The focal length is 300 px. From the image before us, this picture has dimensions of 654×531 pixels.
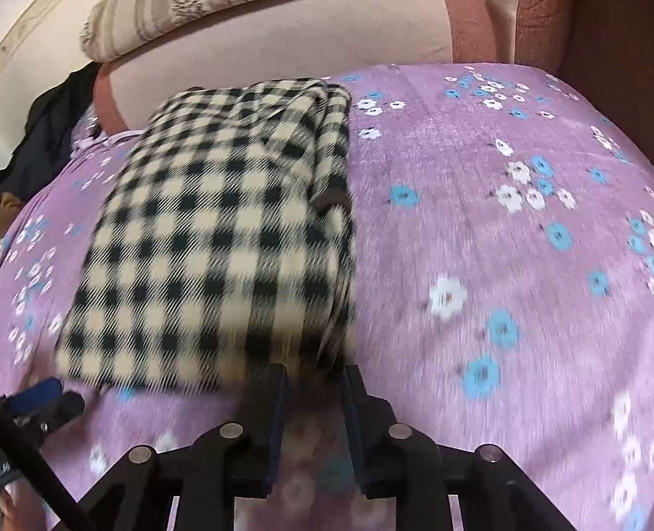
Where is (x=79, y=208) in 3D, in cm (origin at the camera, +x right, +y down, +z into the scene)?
(-38.0, -10.0, 35.1)

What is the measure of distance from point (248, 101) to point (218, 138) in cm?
6.9

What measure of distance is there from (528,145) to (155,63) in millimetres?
610

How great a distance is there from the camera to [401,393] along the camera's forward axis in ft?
0.45

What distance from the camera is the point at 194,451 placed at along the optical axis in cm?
6.0

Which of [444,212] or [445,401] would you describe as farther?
[444,212]

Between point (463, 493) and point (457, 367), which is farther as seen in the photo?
point (457, 367)

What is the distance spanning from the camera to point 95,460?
131mm

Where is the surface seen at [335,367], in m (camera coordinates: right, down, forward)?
(0.004, 0.052, 0.150)

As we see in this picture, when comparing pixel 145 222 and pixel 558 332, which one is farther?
pixel 145 222

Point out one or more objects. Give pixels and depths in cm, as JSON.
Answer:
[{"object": "folded checked garment", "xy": [219, 231], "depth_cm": 16.0}]

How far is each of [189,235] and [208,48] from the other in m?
0.47

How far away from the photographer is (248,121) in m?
0.21

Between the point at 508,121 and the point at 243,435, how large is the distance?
0.35 meters

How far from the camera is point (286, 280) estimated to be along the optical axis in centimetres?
14.8

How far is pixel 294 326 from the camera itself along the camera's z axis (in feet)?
0.47

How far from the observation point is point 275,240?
0.512 ft

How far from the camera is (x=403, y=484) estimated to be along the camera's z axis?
0.184 feet
